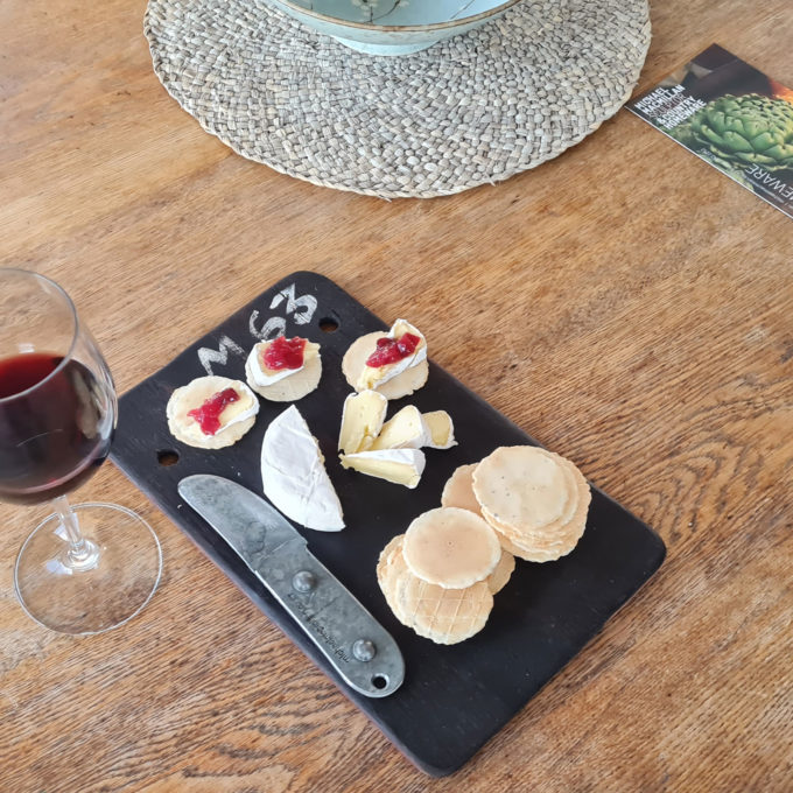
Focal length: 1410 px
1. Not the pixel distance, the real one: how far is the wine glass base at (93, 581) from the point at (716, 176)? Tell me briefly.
roughly 47.3 centimetres
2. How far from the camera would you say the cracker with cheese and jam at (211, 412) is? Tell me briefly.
That's 76.5 centimetres.
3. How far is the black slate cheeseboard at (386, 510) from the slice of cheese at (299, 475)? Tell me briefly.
5.1 centimetres or so.
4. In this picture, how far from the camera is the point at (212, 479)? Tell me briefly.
Roughly 75.3 centimetres.
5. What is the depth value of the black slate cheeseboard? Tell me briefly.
Around 75.3 centimetres.
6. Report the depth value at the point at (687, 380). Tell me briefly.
Estimated at 82.2 centimetres.
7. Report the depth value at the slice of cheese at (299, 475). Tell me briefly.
Somewhere near 74.4 centimetres.
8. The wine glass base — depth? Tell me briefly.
The depth is 73.6 centimetres.
